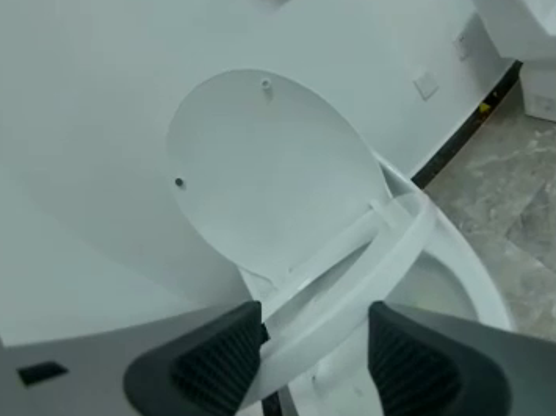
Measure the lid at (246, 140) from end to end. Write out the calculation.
Physical size ≈ 37.7 cm
Opposite edges: (204, 83), (323, 243)
Size in the image = √((323 − 204)² + (243 − 83)²) = 199 px
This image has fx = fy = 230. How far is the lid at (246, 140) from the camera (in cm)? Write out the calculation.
Depth = focal length × physical size ÷ size in the image = 230 × 37.7 ÷ 199 = 43.6 cm
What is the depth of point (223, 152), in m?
0.412
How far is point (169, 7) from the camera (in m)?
0.495
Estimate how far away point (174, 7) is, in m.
0.498
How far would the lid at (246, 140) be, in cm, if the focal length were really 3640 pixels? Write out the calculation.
Depth = focal length × physical size ÷ size in the image = 3640 × 37.7 ÷ 199 = 689.6 cm
